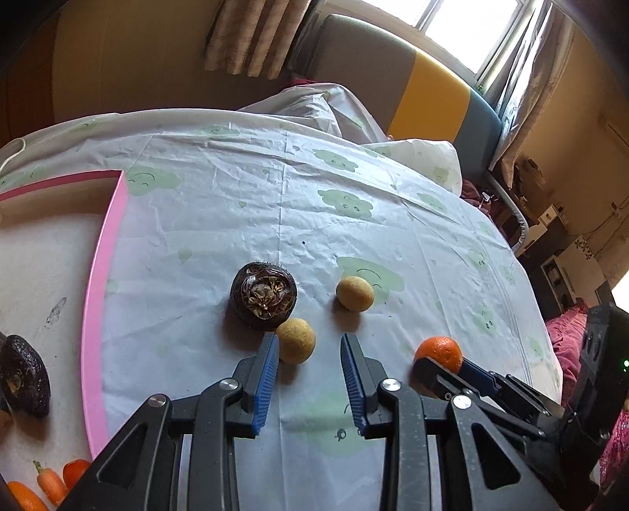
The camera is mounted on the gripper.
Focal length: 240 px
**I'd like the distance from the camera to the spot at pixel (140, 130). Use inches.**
8.2 in

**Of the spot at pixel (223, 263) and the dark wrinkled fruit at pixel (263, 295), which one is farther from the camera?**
the spot at pixel (223, 263)

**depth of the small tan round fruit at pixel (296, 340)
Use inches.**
5.2 in

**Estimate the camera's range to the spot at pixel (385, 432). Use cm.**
6.4 cm

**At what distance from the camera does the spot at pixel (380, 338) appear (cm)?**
17.7 cm

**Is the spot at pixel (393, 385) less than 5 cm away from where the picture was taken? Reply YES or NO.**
NO

